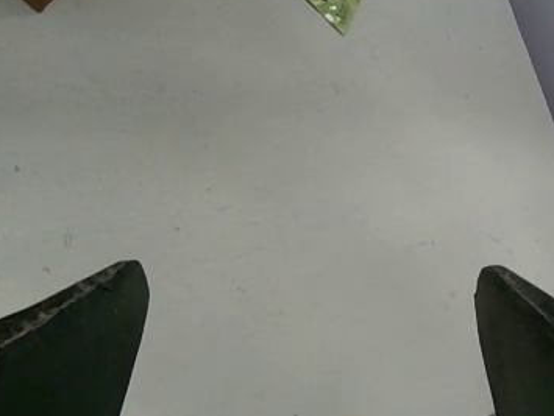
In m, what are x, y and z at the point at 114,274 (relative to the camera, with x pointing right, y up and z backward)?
(-0.035, -0.015, -0.136)

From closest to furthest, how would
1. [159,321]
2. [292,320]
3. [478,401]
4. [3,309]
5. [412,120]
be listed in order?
[3,309] < [159,321] < [292,320] < [478,401] < [412,120]

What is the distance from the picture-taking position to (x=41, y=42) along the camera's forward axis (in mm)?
362

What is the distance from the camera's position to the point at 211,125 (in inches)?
16.51

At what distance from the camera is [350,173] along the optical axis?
490mm

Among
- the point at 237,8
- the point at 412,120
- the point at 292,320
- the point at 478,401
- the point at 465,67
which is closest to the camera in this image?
the point at 292,320

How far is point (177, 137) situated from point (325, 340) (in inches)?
6.66

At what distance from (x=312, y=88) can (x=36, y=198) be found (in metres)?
0.24

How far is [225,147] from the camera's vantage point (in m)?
0.42

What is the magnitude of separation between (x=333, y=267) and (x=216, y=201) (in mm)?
104

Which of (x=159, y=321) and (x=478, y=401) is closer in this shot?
(x=159, y=321)

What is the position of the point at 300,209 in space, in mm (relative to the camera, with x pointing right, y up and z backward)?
(18, -1, -446)

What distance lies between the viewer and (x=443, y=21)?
0.66 metres

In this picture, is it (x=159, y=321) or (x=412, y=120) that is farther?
(x=412, y=120)

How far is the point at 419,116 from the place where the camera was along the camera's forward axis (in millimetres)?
577

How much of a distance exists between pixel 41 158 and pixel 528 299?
0.958 feet

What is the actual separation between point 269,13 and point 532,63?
50.0 centimetres

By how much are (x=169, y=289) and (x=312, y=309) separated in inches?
4.29

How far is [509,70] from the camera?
727 mm

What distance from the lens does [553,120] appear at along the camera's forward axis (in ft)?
2.67

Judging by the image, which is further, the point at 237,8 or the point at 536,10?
the point at 536,10

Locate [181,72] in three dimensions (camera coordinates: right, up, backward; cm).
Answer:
(-6.3, 9.1, -41.8)

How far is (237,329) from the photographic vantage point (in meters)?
0.38
